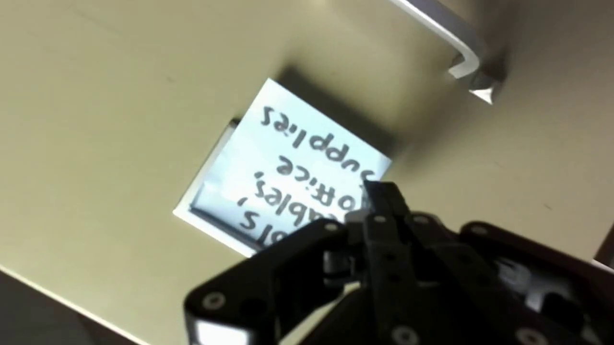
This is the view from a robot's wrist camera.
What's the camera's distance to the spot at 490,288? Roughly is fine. 9 centimeters.
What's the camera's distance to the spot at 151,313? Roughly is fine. 31 centimeters.
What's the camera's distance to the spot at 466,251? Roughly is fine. 10 centimeters.
